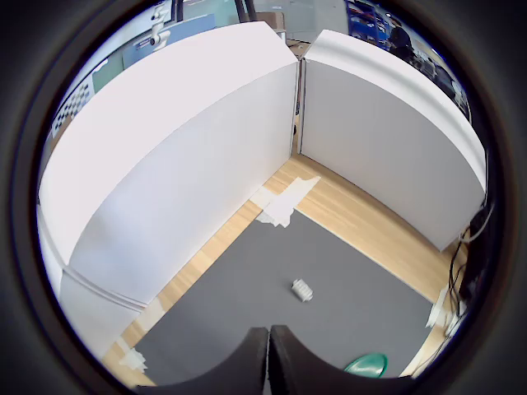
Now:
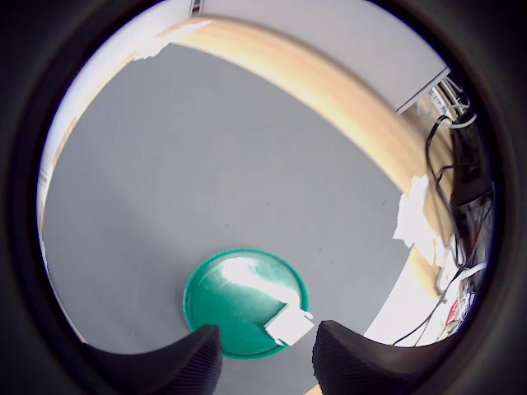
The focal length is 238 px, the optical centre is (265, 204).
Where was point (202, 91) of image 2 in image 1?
[345, 280]
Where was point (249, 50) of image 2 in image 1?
[365, 233]
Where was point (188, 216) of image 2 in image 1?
[344, 349]
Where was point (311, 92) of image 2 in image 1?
[400, 266]
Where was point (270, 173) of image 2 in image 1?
[380, 322]
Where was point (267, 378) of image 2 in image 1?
out of view
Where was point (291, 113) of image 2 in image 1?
[391, 287]
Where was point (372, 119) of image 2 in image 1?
[426, 269]
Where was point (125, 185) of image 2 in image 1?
[303, 342]
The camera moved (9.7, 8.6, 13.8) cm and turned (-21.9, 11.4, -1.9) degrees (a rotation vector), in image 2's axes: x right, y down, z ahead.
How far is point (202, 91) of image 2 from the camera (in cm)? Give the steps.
In image 1: (345, 280)
Lens distortion: too large to triangulate
Estimated depth ≈ 16.9 cm
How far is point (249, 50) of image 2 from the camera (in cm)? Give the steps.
In image 1: (365, 233)
Lens distortion: too large to triangulate
Estimated depth ≈ 18.8 cm
